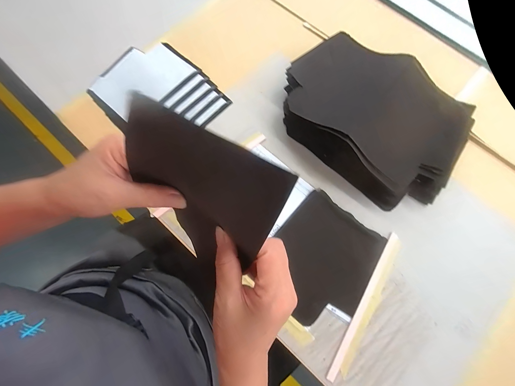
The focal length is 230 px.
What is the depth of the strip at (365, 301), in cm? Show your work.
Edges: (398, 237), (330, 382)
Real size ≈ 22.5 cm
Size in pixels = √((398 − 330)² + (382 − 237)²) = 160 px
Distance = focal length × real size ÷ size in pixels = 230 × 22.5 ÷ 160 = 32.3 cm
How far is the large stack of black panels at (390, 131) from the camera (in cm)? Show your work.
Edges: (295, 59), (448, 181)
Real size ≈ 30.8 cm
Size in pixels = √((448 − 295)² + (181 − 59)²) = 196 px
Distance = focal length × real size ÷ size in pixels = 230 × 30.8 ÷ 196 = 36.1 cm
